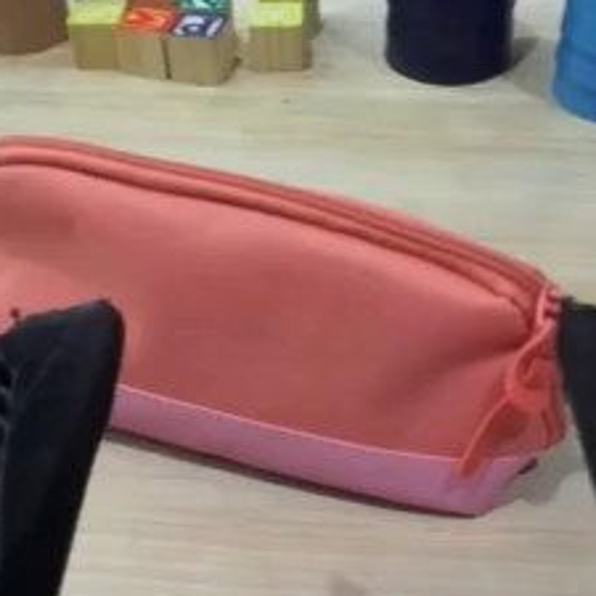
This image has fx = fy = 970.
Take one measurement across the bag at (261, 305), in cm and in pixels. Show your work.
True size ≈ 9.7 cm
Opposite edges: (224, 457), (290, 190)
Size in the image = √((290 - 224)² + (457 - 190)²) = 275 px
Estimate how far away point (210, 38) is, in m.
0.54
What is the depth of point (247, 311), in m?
0.31
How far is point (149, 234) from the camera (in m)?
0.32
